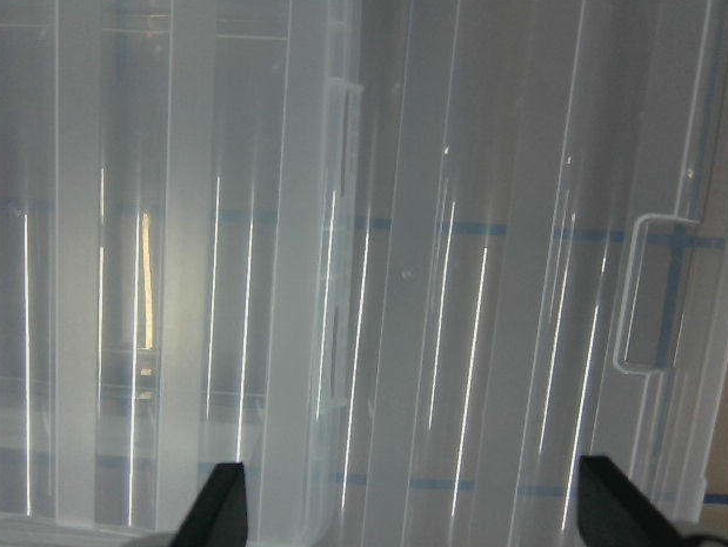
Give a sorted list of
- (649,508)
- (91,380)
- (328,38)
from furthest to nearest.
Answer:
1. (91,380)
2. (328,38)
3. (649,508)

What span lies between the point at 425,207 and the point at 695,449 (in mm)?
200

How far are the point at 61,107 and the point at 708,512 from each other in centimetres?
61.5

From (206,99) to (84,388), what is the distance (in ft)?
0.583

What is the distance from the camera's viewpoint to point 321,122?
11.49 inches

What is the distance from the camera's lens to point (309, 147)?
0.293 m

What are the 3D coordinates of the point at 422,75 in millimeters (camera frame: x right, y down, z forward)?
(32, -106, 294)

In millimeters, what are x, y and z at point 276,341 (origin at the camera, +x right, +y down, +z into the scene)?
(-49, 38, 308)

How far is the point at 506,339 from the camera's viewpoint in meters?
0.316

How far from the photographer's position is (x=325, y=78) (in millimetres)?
288

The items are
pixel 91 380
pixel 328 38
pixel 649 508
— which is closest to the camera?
pixel 649 508

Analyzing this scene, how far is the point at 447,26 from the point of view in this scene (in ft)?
0.956

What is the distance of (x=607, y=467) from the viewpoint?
13.6 cm

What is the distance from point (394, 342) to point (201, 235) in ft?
0.409

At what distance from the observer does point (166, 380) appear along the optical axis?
12.30 inches

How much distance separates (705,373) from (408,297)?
16.7 cm

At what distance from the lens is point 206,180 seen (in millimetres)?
295

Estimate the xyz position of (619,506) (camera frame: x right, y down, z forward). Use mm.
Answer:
(56, 52, 120)

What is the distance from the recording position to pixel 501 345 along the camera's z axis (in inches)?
12.46

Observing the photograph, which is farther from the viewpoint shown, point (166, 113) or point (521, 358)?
point (521, 358)

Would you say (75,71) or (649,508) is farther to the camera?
(75,71)

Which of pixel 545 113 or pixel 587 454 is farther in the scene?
pixel 587 454

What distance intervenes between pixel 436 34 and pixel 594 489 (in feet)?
0.788
